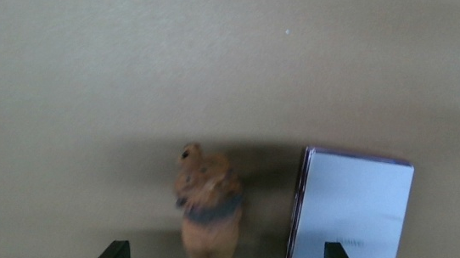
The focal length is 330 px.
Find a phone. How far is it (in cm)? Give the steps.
Pixel: (350, 195)
Edges: (293, 210), (401, 227)
Span in the image = √((401 - 293)² + (227 - 210)²) = 109 px
True span ≈ 7.5 cm
Distance = focal length · true span / span in the image = 330 · 7.5 / 109 = 22.7 cm
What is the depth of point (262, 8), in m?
0.210
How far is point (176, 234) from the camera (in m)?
0.219
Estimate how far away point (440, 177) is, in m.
0.234
